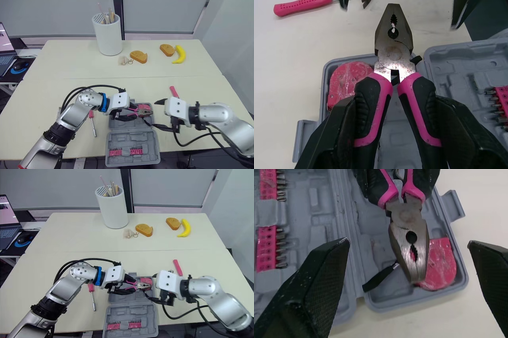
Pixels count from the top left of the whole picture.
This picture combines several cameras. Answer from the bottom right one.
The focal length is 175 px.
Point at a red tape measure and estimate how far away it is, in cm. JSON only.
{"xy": [439, 260], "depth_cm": 20.0}
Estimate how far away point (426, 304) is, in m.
0.205
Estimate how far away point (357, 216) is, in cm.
20.5
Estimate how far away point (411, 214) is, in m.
0.119
